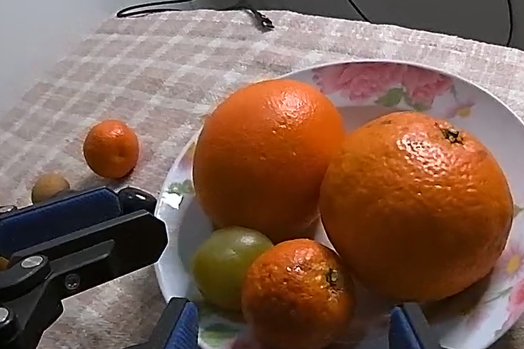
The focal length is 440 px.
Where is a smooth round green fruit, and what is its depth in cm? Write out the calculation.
Pixel: (221, 261)
Opposite edges: (207, 301), (244, 228)
Apparent size = sqrt((244 - 207)**2 + (301 - 228)**2) = 82 px
True size ~ 3.2 cm
Distance from the camera = focal length * true size / apparent size = 440 * 3.2 / 82 = 17.2 cm
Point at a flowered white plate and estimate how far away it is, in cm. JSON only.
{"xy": [477, 316], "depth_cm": 14.1}
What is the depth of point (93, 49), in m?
0.411
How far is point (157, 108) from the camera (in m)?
0.311
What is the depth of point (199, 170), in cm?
18.3
